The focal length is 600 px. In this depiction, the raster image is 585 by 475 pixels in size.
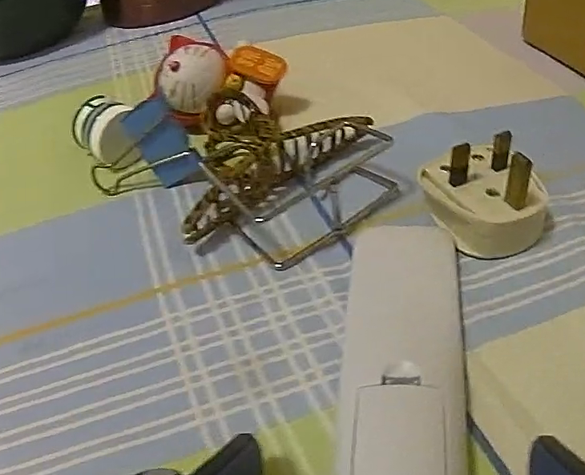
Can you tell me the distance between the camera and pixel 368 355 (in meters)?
0.181

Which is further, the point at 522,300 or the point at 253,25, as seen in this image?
the point at 253,25

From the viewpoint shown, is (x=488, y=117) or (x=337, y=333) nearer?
(x=337, y=333)

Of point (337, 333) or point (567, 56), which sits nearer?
point (337, 333)

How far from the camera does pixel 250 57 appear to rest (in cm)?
30.9

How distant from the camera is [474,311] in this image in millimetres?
206

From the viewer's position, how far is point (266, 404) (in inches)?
7.32

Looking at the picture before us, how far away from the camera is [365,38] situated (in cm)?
40.1

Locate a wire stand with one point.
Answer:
[280,263]

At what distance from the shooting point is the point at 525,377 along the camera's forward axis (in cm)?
18.1

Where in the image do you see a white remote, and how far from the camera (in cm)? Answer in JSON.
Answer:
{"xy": [399, 368], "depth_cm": 17.5}

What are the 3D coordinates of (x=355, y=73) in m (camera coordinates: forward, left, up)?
(0.359, -0.036, 0.101)

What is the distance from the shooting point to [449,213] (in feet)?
0.741

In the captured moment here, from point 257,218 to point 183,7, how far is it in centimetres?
28.7

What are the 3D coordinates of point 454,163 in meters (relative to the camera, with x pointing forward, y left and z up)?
(0.225, -0.062, 0.030)

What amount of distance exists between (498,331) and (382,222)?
73 mm

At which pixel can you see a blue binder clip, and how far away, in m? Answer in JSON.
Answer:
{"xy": [159, 152], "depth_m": 0.273}

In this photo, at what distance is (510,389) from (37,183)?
251mm

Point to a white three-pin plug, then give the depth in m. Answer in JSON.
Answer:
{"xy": [487, 208], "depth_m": 0.219}

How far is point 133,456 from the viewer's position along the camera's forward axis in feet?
0.571

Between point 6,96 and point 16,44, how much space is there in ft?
0.226
